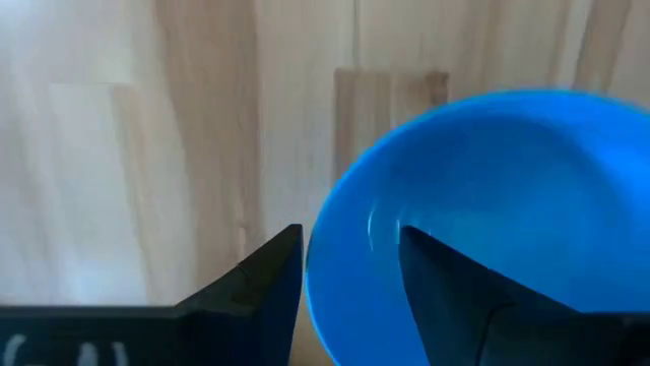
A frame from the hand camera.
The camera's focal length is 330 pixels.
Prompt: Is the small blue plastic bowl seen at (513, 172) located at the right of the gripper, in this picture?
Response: yes

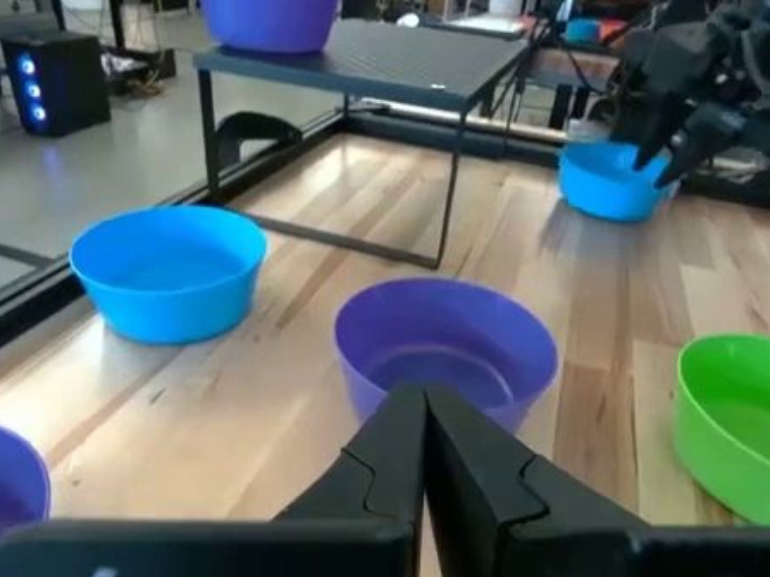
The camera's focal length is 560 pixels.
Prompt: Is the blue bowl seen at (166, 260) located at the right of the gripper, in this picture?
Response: no

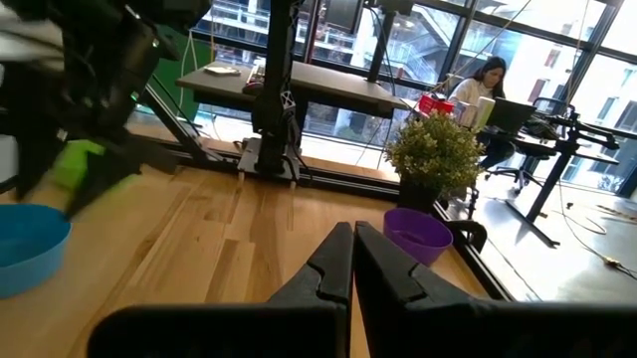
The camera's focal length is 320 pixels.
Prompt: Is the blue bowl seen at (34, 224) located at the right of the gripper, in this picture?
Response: no

